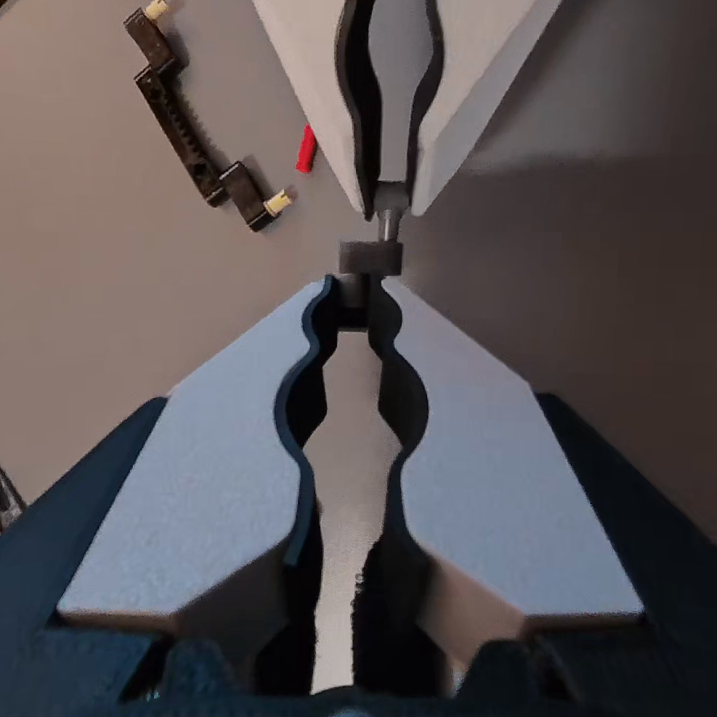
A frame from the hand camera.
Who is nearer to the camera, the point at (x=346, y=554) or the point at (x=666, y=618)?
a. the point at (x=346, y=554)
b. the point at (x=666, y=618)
b.
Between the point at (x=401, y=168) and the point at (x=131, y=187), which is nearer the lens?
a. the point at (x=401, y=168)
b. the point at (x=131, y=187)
a.
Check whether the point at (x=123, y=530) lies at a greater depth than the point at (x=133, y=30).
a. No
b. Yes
a.
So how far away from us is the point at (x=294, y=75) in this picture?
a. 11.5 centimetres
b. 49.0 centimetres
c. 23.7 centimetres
a.
